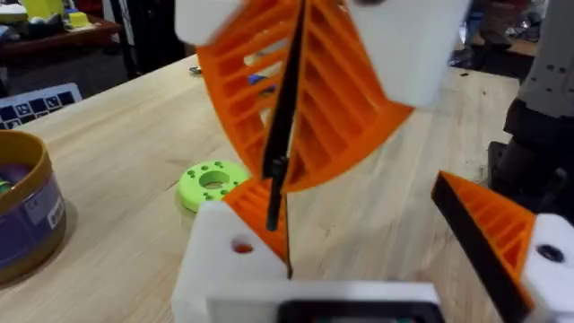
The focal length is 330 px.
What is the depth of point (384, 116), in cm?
11.5
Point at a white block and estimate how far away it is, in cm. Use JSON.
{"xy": [224, 260], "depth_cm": 11.4}
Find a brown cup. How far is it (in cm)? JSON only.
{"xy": [27, 206], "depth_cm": 28.7}
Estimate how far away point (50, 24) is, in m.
1.26
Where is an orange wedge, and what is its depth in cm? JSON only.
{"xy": [254, 202], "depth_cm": 17.8}
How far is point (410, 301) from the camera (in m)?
0.09
